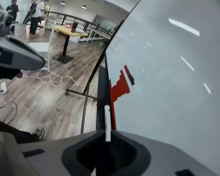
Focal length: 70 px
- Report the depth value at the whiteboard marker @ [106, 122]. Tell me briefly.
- The range from the camera to the whiteboard marker @ [106, 122] is 17.2 centimetres.
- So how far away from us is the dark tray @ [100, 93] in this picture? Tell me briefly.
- Measured from the camera, the dark tray @ [100, 93] is 25.2 centimetres away.
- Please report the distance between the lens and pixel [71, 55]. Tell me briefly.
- Relative to the camera, pixel [71, 55] sits at a depth of 185.4 centimetres.
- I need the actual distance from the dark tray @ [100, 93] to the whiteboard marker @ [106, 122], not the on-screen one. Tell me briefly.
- The straight-line distance between the dark tray @ [100, 93] and the whiteboard marker @ [106, 122] is 10.9 centimetres.
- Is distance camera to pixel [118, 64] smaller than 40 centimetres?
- yep
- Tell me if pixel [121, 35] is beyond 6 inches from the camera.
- yep
